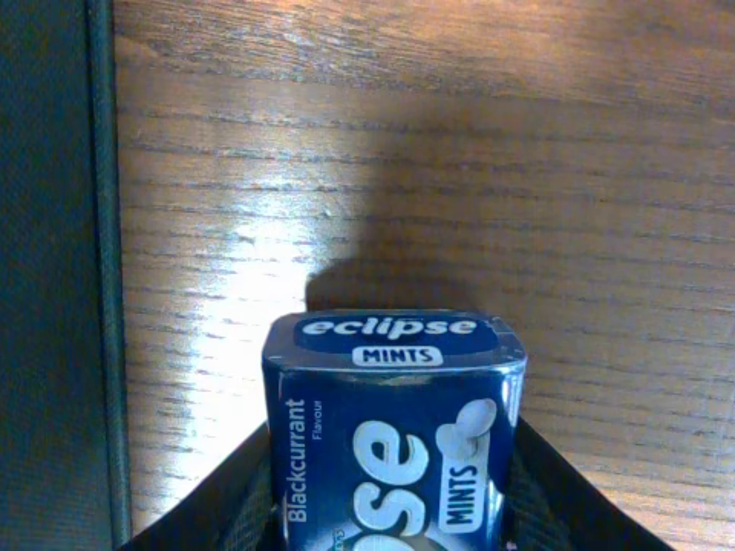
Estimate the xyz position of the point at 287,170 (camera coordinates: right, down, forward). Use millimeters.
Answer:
(-14, -18, 86)

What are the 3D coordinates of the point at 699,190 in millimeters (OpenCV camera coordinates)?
(56, -14, 80)

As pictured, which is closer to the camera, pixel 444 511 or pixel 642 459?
pixel 444 511

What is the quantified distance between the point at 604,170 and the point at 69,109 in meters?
0.086

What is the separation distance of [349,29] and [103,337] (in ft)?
0.231

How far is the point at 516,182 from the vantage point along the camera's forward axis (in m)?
0.083

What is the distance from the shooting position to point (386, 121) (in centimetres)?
8.3

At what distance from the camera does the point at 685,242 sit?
0.272ft

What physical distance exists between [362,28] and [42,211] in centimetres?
5.6

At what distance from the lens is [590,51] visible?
77 mm

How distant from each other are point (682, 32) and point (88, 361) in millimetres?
113

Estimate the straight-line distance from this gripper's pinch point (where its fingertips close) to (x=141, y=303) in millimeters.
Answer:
55

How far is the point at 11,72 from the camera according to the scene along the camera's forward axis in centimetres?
6.7

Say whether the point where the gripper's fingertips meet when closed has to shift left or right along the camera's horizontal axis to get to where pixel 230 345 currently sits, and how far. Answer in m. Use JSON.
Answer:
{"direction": "left", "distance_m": 0.030}

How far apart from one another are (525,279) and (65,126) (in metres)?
0.079

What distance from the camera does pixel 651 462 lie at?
0.311 feet

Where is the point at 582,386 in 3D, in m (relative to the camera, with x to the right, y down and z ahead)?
(0.041, 0.021, 0.092)

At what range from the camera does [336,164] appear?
85 millimetres

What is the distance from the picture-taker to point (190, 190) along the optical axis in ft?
0.292

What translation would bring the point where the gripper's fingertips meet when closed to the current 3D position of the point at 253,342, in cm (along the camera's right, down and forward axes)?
(-2.5, -2.2, 0.1)

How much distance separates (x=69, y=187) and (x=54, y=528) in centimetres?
5.9

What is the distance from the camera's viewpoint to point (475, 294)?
0.089 m
